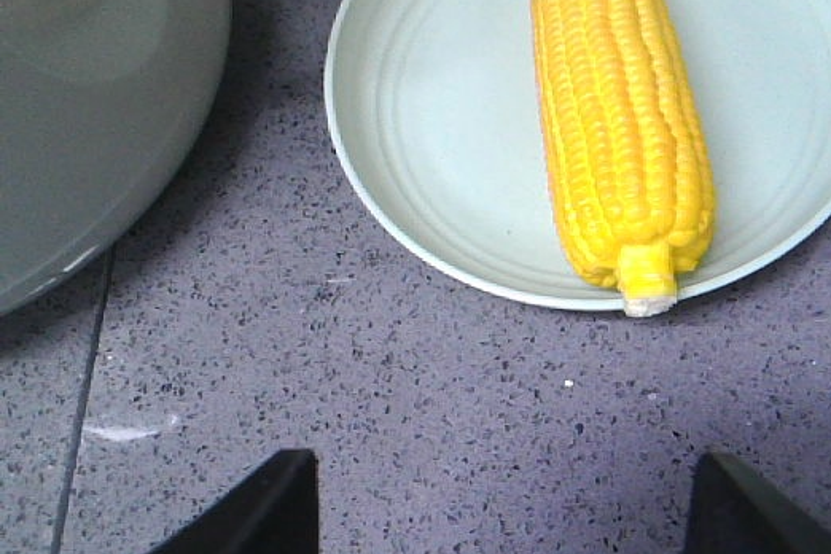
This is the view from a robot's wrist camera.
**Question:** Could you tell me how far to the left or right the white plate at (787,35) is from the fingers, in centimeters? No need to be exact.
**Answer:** right: 10 centimeters

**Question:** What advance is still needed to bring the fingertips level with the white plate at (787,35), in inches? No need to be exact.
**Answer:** 8 inches

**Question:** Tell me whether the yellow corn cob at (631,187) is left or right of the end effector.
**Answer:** right

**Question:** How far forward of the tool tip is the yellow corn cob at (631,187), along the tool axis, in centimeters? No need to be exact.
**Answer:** 12 centimeters

